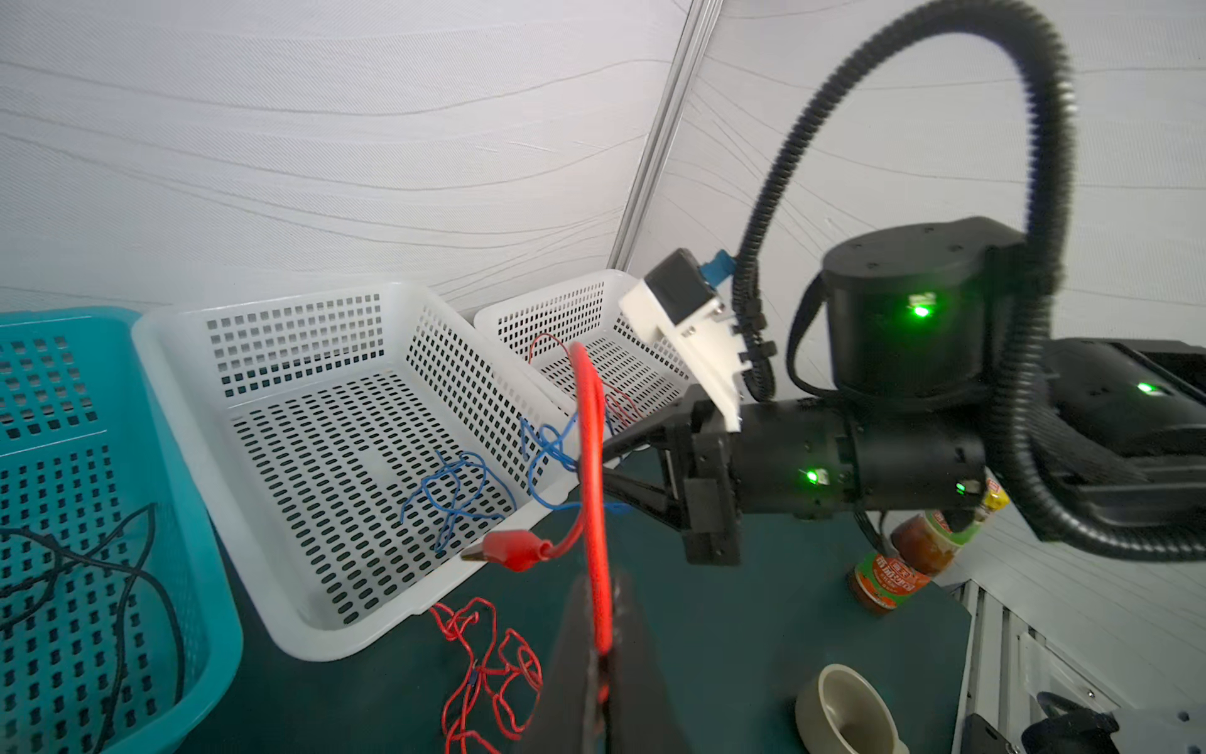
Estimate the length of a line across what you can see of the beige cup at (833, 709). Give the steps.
True size ≈ 7.5 cm
Edges: (795, 709), (887, 709)
Size in the image = 887 - 795 = 92 px
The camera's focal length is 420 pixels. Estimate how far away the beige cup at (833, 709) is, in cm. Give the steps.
Distance = focal length * true size / size in the image = 420 * 7.5 / 92 = 34.2 cm
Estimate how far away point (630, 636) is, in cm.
7.4
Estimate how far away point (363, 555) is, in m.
0.367
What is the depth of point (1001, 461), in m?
0.172
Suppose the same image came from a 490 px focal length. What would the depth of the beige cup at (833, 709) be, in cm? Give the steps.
Distance = focal length * true size / size in the image = 490 * 7.5 / 92 = 39.9 cm
